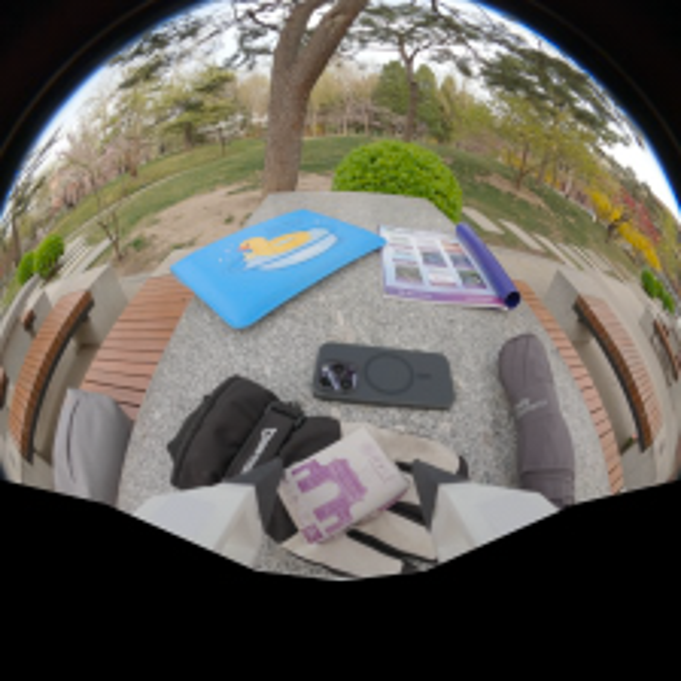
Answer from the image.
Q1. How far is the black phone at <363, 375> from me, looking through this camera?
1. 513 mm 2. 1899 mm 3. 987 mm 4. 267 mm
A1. 4

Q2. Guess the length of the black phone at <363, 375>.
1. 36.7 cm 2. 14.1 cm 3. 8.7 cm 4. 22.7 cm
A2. 2

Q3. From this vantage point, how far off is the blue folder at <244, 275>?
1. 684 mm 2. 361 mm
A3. 2

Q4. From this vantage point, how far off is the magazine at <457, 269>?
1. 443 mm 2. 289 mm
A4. 1

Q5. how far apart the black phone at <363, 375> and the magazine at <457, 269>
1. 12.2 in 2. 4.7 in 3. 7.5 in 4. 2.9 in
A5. 1

